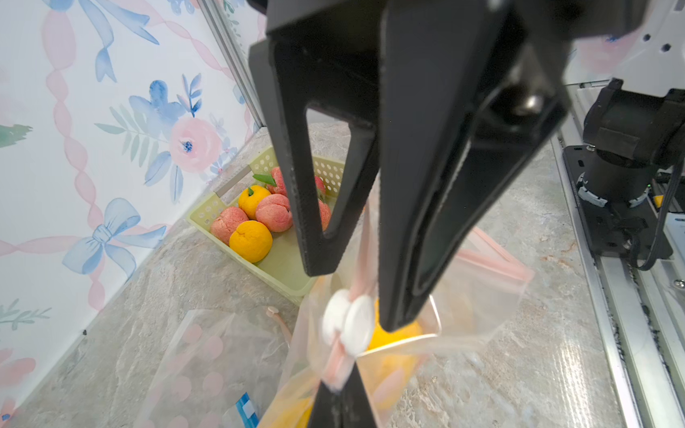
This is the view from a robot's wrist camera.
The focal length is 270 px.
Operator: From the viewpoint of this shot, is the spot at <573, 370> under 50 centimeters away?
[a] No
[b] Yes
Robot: b
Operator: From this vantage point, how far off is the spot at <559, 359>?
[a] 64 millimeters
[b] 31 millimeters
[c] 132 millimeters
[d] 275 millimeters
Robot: d
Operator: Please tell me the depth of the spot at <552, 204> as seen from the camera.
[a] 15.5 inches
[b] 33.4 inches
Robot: a
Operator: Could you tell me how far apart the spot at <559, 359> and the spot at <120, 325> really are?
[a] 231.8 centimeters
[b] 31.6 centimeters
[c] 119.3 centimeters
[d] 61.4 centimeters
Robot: d
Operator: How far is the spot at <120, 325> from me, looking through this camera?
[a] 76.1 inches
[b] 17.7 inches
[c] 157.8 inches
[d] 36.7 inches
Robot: b
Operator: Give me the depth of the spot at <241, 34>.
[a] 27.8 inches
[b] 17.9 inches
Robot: a
